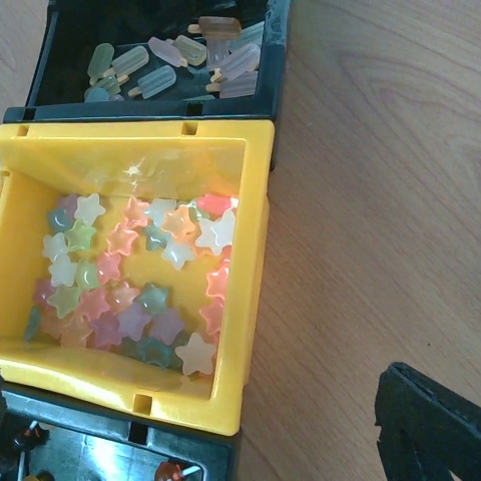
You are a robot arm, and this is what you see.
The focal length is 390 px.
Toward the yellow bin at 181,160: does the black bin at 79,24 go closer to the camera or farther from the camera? closer
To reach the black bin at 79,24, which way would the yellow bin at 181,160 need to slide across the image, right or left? left
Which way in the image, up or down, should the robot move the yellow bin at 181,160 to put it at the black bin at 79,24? up
